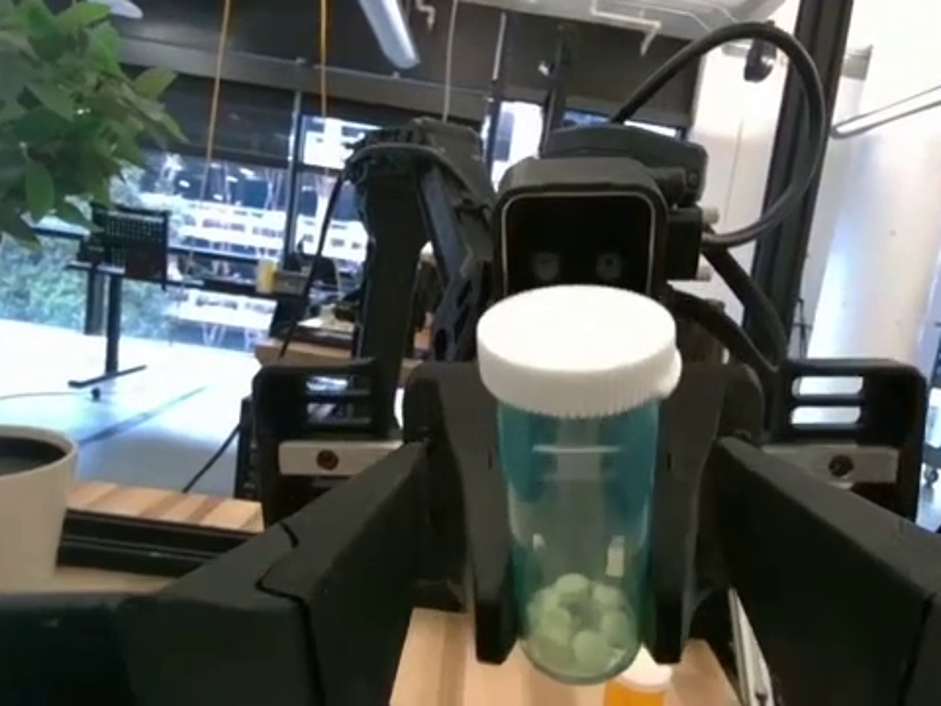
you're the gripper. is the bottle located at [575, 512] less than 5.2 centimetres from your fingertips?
yes
